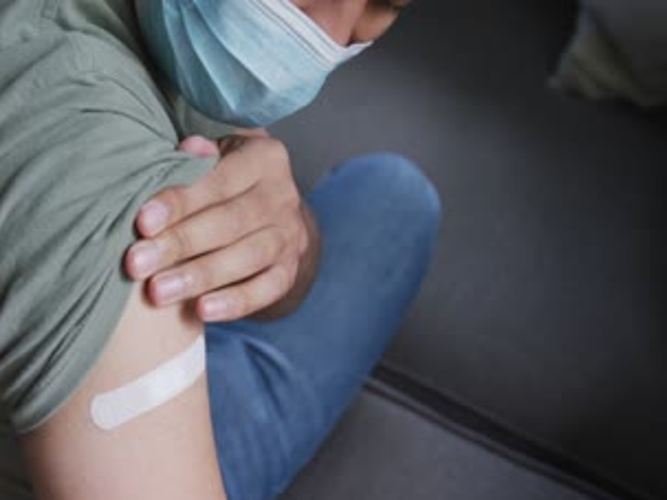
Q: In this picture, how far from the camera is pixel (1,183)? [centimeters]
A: 80.6cm
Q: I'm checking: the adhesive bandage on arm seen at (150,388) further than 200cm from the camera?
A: No
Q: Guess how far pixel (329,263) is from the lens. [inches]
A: 47.6in
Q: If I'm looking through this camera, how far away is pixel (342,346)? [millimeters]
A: 1180mm
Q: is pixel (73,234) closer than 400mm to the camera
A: No
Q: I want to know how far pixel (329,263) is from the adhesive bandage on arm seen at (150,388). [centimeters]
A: 40.7cm
